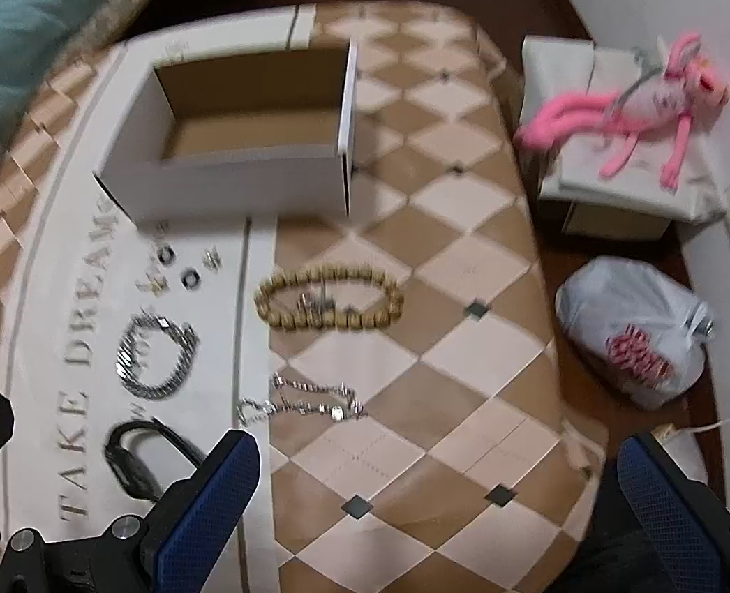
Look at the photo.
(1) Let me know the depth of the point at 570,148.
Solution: 63.9 cm
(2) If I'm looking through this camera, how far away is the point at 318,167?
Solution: 26.1 cm
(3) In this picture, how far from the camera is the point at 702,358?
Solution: 59.3 cm
